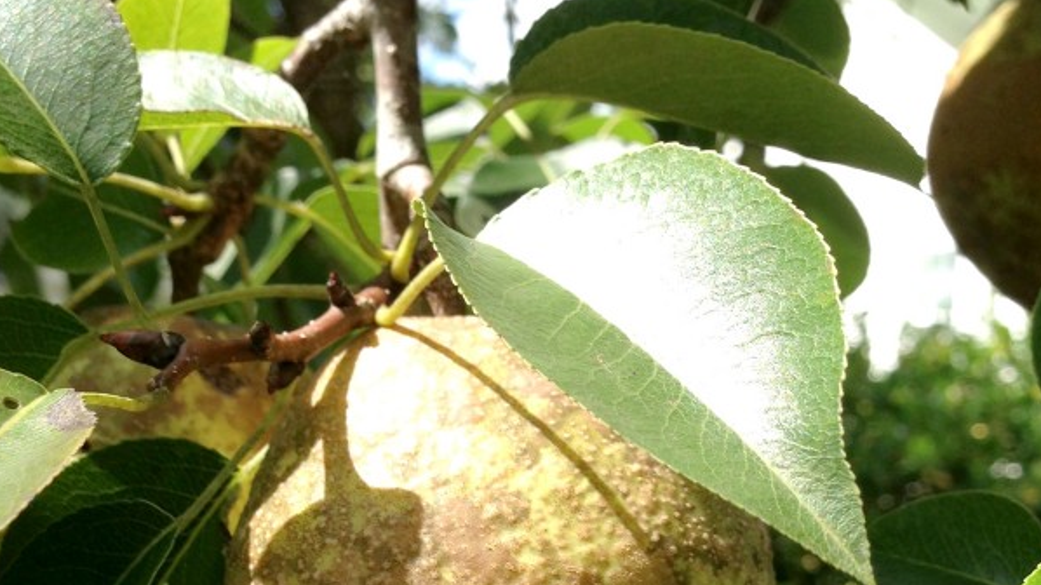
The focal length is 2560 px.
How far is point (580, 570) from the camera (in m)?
0.368
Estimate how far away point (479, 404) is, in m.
0.380
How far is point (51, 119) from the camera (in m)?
0.387
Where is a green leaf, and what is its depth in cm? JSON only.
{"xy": [685, 328], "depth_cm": 34.5}
